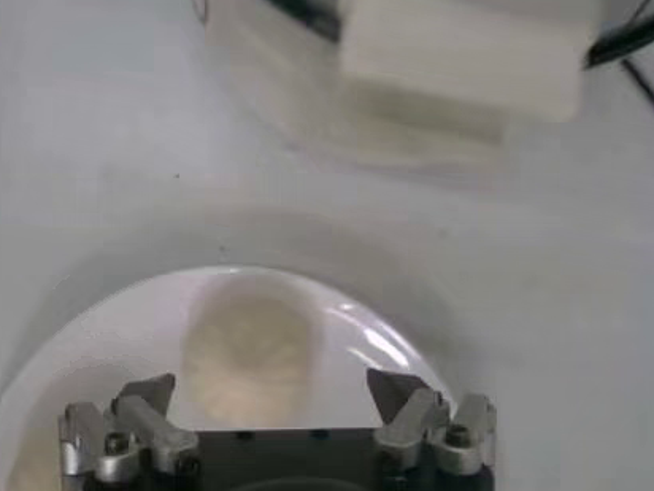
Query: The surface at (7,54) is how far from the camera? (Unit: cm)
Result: 35.6
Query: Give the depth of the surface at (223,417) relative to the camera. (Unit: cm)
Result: 32.4
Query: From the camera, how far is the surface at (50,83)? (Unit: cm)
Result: 35.7
